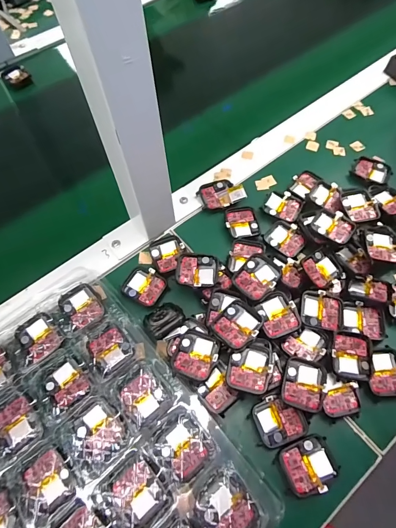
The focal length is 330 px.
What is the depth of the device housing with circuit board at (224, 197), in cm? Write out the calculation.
Edges: (201, 203), (242, 185)
True size ≈ 5.5 cm
Apparent size = sqrt((242 - 201)^2 + (203 - 185)^2) = 45 px
Depth = focal length * true size / apparent size = 330 * 5.5 / 45 = 40.3 cm
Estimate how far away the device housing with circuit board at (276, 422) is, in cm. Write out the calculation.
Edges: (268, 396), (290, 443)
True size ≈ 4.5 cm
Apparent size = sqrt((290 - 268)^2 + (443 - 396)^2) = 52 px
Depth = focal length * true size / apparent size = 330 * 4.5 / 52 = 28.6 cm
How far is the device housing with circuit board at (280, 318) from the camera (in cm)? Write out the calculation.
Edges: (271, 295), (285, 336)
True size ≈ 4.1 cm
Apparent size = sqrt((285 - 271)^2 + (336 - 295)^2) = 43 px
Depth = focal length * true size / apparent size = 330 * 4.1 / 43 = 31.5 cm
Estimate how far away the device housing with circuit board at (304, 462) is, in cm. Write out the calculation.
Edges: (297, 440), (321, 494)
True size ≈ 4.8 cm
Apparent size = sqrt((321 - 297)^2 + (494 - 440)^2) = 59 px
Depth = focal length * true size / apparent size = 330 * 4.8 / 59 = 26.8 cm
